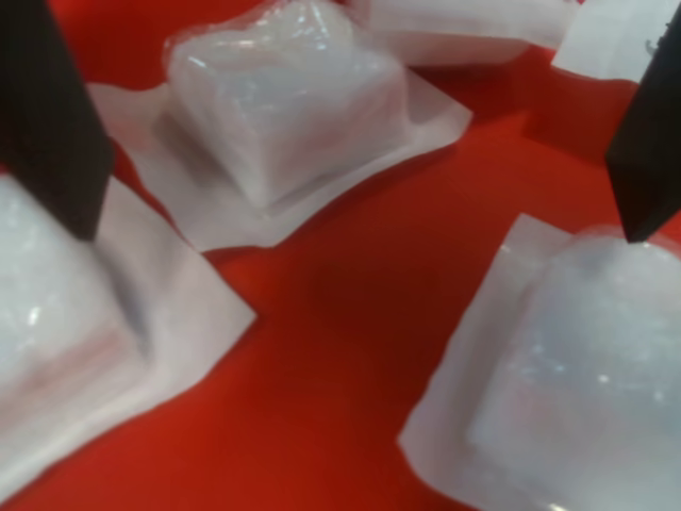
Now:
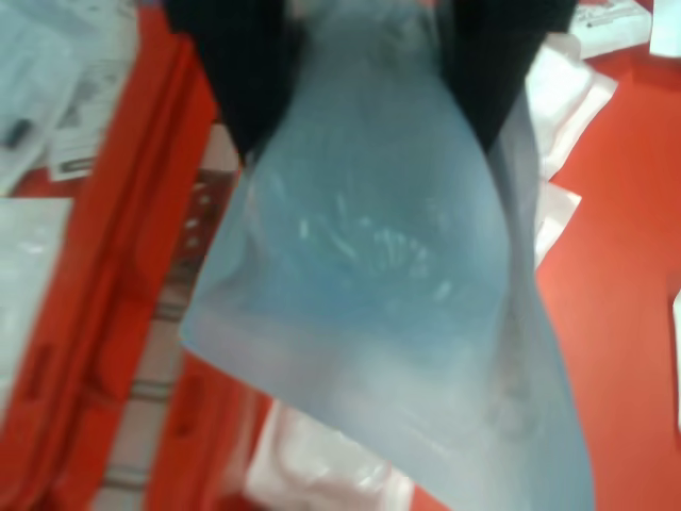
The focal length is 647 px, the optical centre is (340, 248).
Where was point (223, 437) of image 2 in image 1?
out of view
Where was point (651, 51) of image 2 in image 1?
[551, 64]
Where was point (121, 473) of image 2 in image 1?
out of view
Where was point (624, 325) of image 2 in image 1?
out of view
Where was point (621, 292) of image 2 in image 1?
out of view
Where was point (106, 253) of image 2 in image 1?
out of view
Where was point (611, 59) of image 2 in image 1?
[489, 84]
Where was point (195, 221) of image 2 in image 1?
out of view
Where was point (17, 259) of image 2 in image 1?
out of view
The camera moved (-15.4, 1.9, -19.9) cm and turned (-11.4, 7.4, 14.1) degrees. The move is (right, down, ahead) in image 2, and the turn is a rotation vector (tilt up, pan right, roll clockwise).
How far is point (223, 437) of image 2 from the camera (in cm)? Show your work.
Same point in image 1: out of view, so can't triangulate
Estimated depth ~ 23.5 cm
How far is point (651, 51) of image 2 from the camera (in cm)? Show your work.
Same point in image 1: (551, 64)
Lens distortion: small
Without the rotation = (551, 64) rotated by (11.4, -7.4, -14.1) degrees = (407, -116)
Shift in x = 407 - 651 = -244 px
Pixels from centre = 407 - 340 = 67 px
Depth = (focal length * move right - pixels from centre * move ahead) / shift = (647 * (-15.4) - 67 * (-19.9)) / (-244) = (-9963.8 - (-1333.3)) / (-244) = -8630.5 / (-244) = 35.4 cm
